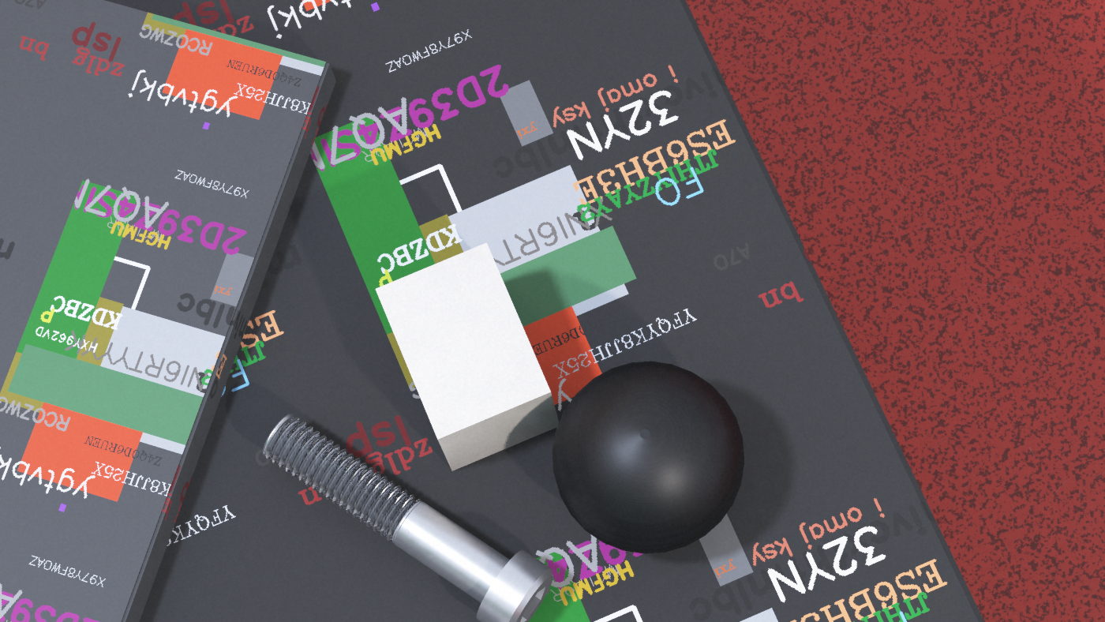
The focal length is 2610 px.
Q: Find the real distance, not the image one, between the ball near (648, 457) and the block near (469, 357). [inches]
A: 2.6
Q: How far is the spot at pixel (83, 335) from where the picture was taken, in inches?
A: 31.8
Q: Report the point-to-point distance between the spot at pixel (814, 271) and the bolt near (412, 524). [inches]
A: 5.9
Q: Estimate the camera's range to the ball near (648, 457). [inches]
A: 29.2
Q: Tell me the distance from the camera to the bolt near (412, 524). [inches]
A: 30.6
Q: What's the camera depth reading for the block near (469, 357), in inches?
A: 30.3
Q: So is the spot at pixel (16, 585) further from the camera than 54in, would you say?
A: nope
